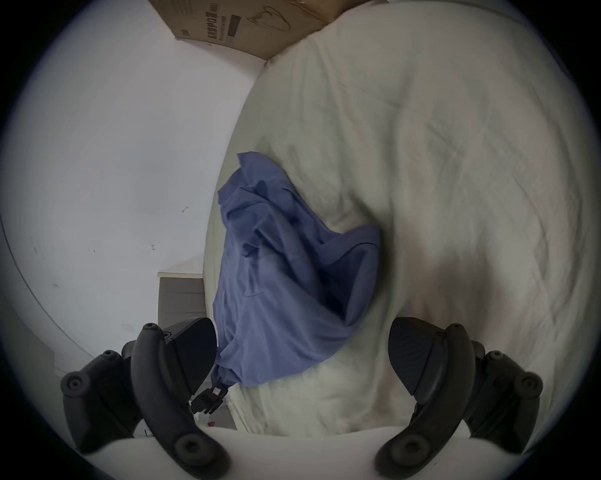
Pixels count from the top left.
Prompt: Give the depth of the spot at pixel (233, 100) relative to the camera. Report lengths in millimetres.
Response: 652 millimetres

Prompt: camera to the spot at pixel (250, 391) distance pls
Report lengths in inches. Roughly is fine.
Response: 12 inches

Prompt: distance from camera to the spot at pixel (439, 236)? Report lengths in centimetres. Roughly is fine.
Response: 8 centimetres

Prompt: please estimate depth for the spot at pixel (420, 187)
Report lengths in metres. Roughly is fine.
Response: 0.09 metres

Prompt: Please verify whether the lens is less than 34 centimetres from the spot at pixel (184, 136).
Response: No

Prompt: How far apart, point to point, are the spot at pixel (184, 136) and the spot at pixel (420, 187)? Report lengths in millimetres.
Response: 999 millimetres

